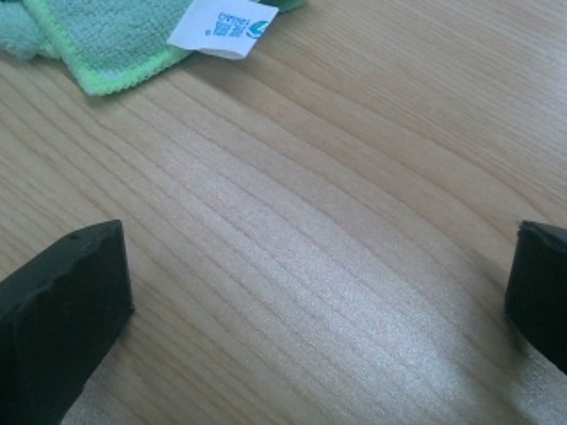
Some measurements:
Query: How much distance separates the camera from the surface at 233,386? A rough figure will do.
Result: about 9cm
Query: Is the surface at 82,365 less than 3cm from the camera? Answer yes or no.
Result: no
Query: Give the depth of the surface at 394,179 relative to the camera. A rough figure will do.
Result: about 11cm
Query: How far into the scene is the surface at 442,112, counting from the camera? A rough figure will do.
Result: about 12cm
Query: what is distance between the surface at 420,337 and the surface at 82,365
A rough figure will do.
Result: about 7cm
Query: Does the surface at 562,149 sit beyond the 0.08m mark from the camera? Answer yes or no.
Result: yes
